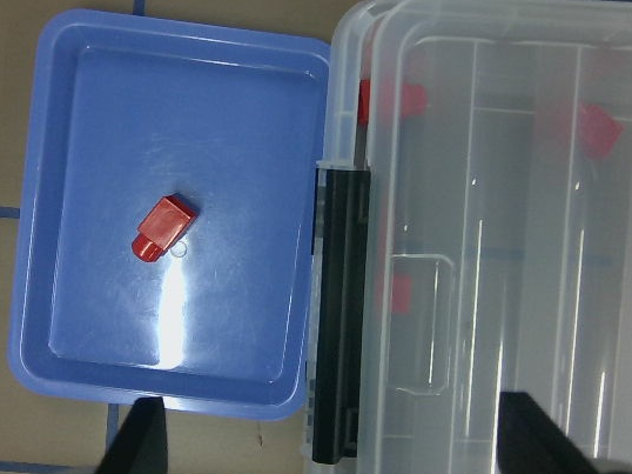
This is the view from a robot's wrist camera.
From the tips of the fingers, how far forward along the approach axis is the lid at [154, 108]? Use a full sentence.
The gripper's remaining advance to be level with the lid at [154, 108] is 330 mm.
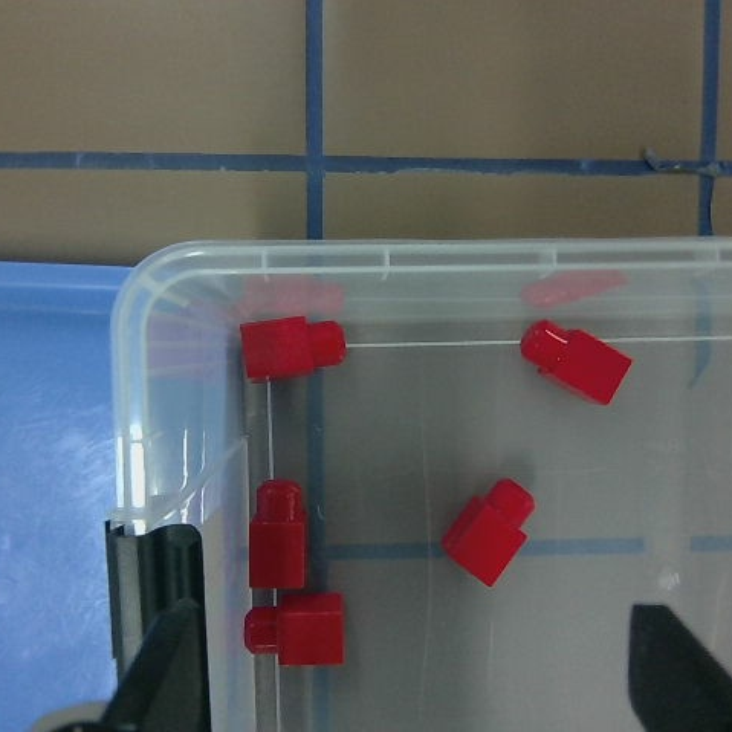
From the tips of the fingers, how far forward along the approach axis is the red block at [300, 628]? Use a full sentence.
The gripper's remaining advance to be level with the red block at [300, 628] is 219 mm.
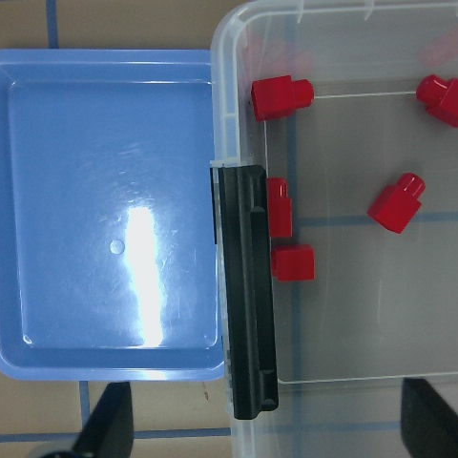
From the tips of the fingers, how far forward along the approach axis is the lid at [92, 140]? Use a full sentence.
The gripper's remaining advance to be level with the lid at [92, 140] is 305 mm.
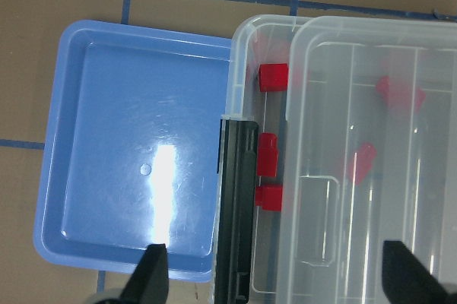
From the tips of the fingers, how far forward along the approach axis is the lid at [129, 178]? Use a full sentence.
The gripper's remaining advance to be level with the lid at [129, 178] is 327 mm.
